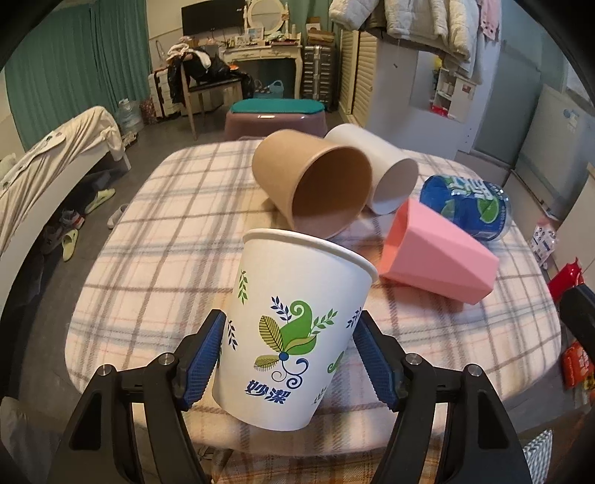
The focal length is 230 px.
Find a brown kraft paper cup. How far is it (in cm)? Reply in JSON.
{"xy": [317, 180], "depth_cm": 23.5}
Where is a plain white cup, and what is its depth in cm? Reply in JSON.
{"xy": [395, 172], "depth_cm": 19.5}
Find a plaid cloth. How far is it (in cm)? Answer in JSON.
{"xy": [168, 263], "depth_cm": 19.3}
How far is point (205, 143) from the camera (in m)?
1.515
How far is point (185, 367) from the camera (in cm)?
6.9
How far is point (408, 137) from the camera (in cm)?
101.3
